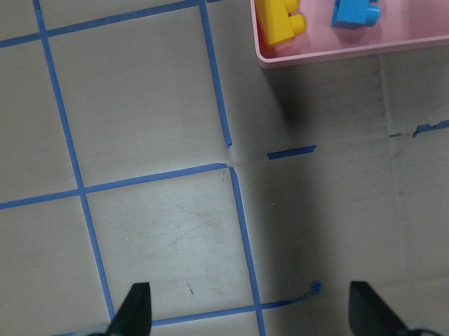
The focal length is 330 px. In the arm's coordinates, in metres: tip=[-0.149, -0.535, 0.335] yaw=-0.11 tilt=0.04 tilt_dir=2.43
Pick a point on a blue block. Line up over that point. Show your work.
Blue block: pixel (353, 14)
Spot straight below the gripper: (242, 186)
Error right in the image ≈ 0.147 m
Error up in the image ≈ 0.234 m
Image right, in the arm's axes = (cos(yaw), sin(yaw)) = (cos(-0.11), sin(-0.11)) = (0.994, -0.110)
Image up, in the arm's axes = (-sin(yaw), cos(yaw)) = (0.110, 0.994)
Move = error right × image right + error up × image up = 0.147 × (0.994, -0.110) + 0.234 × (0.110, 0.994) = (0.172, 0.216) m
Goal = tip + move = (-0.149, -0.535) + (0.172, 0.216) = (0.023, -0.319) m
Length of the move = √(0.172² + 0.216²) = 0.276 m
Lined up already (within 0.02 m)? 0.276 ≥ 0.02, so no
